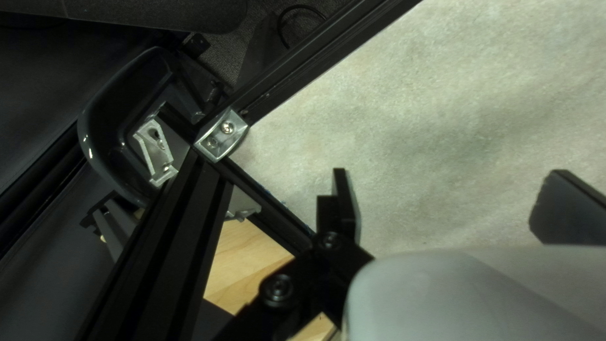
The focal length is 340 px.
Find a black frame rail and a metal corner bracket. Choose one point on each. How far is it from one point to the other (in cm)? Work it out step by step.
Black frame rail: at (296, 60), depth ≈ 20.6 cm
Metal corner bracket: at (221, 134), depth ≈ 22.6 cm
Gap in the image plane ≈ 6.7 cm
Depth gap = 22.6 − 20.6 = 2.0 cm
Distance = √(gap in the image plane² + depth gap²) = √(6.7² + 2.0²) = 7.0 cm
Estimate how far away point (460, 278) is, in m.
0.074
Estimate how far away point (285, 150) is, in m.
0.244
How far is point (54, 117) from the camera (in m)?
0.586
